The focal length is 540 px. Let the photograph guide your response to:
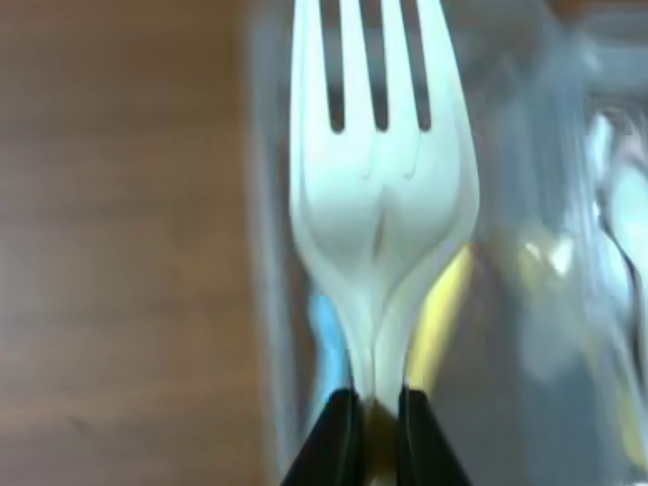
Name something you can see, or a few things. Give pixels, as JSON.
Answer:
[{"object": "white fork", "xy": [381, 207]}]

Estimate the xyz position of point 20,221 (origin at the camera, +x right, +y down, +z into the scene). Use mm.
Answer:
(-147, -11, 282)

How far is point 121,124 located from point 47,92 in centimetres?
3.8

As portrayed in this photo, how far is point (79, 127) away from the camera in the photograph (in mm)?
289

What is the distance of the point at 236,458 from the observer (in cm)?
28.7

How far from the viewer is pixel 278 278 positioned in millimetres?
296

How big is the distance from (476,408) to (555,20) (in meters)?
0.249

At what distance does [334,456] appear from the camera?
0.070 m

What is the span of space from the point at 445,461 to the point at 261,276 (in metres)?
0.233

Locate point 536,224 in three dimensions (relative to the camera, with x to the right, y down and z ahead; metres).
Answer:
(0.130, -0.011, 0.319)

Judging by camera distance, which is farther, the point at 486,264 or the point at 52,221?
the point at 486,264

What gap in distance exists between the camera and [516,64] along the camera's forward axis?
12.83 inches

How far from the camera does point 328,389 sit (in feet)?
0.971

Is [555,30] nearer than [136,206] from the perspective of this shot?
No

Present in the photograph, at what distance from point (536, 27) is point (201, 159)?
0.737 feet

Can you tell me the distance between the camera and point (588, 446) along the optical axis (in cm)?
31.2

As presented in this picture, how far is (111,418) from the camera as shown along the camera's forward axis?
280 mm
